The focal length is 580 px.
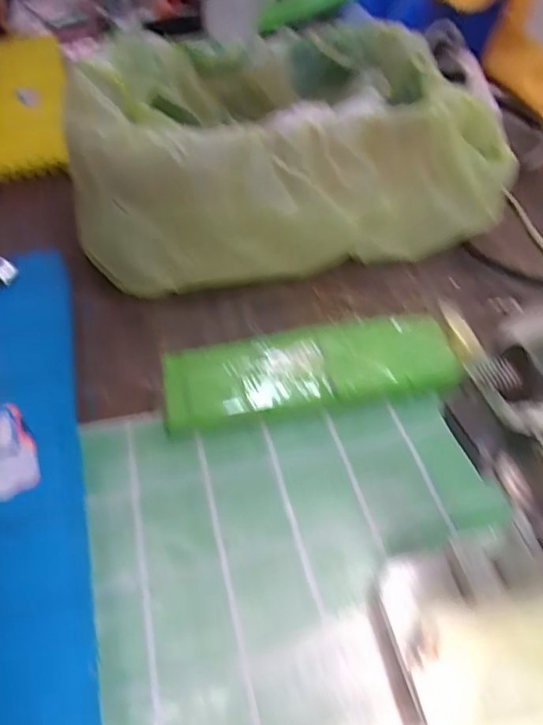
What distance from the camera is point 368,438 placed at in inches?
12.64

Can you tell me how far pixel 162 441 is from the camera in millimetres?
317

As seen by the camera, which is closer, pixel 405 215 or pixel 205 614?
pixel 205 614

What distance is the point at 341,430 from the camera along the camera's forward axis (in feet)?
1.066

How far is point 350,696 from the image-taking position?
24.0 cm

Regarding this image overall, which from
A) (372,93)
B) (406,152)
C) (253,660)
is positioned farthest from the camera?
(372,93)

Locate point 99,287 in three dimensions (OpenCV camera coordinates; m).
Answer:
(-0.120, -0.052, 0.402)

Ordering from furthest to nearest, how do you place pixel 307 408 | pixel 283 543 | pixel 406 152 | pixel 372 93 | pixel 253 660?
pixel 372 93 > pixel 406 152 > pixel 307 408 > pixel 283 543 > pixel 253 660

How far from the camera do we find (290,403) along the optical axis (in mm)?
330

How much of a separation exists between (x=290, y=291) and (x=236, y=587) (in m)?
0.211

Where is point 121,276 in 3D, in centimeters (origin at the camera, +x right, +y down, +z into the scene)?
(-10.9, -6.2, 41.8)

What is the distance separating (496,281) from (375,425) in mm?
166

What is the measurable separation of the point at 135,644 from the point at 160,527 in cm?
5.5

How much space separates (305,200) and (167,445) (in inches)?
7.01

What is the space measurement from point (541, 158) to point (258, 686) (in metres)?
0.497

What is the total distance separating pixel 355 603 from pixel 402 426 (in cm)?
10.5

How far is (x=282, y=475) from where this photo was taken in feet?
1.023

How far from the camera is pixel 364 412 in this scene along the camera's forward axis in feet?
1.079

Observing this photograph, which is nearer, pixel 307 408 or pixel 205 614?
pixel 205 614

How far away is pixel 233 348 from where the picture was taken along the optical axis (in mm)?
356

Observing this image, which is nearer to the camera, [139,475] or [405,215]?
[139,475]

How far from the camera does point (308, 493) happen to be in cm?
30.3

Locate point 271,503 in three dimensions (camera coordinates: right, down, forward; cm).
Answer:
(0.0, 7.4, 30.2)
